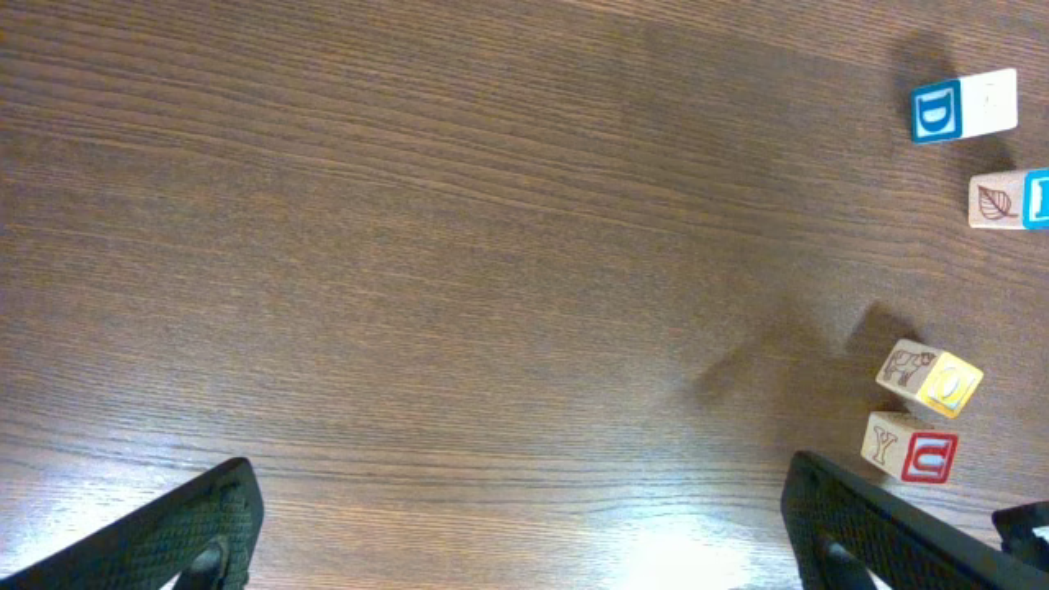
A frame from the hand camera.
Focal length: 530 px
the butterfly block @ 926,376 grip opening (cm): 3.0
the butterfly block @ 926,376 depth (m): 0.289
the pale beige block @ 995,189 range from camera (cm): 29.0
